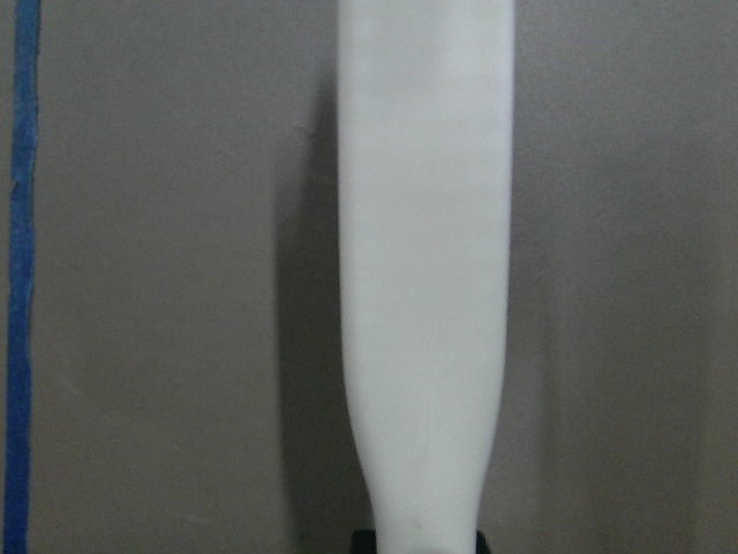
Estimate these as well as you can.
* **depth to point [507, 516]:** 0.21 m
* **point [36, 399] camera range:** 0.21 m
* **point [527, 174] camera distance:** 0.21 m
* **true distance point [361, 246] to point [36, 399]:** 0.17 m
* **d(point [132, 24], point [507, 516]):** 0.24 m
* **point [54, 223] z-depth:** 0.21 m
